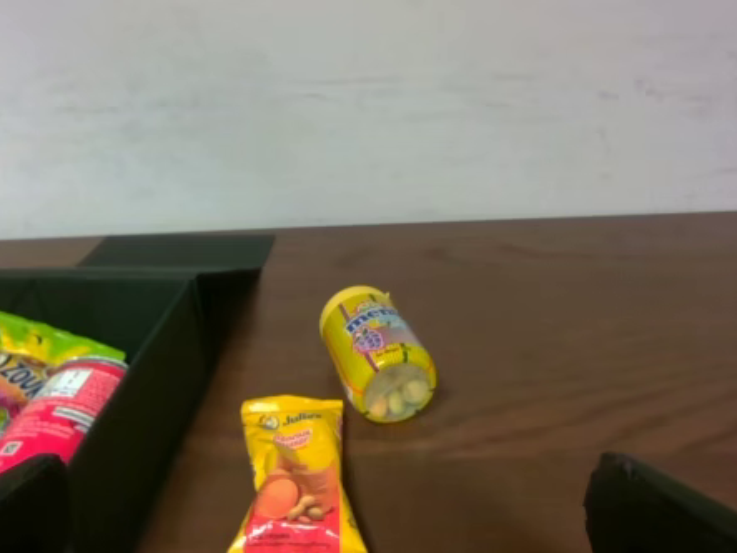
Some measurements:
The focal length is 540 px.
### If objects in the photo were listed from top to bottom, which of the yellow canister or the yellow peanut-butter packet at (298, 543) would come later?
The yellow peanut-butter packet.

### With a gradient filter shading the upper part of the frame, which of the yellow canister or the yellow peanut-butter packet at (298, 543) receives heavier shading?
The yellow canister.

